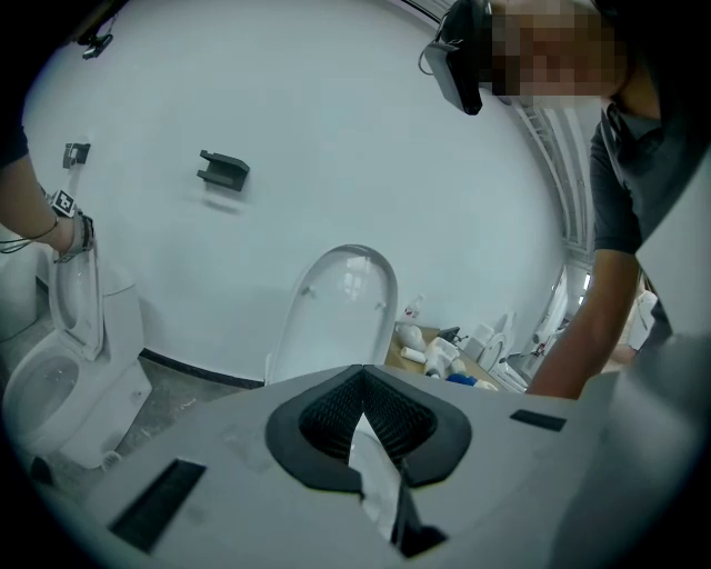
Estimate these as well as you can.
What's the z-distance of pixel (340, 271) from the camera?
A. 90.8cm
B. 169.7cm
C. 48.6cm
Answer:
C. 48.6cm
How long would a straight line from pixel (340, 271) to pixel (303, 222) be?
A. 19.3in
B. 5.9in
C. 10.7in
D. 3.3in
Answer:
C. 10.7in
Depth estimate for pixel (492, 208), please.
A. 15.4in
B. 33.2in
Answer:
B. 33.2in
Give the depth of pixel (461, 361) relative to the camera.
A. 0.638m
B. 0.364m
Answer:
A. 0.638m
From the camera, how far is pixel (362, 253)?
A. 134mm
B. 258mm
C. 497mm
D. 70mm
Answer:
C. 497mm
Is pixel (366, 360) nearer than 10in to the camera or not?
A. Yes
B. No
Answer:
B. No
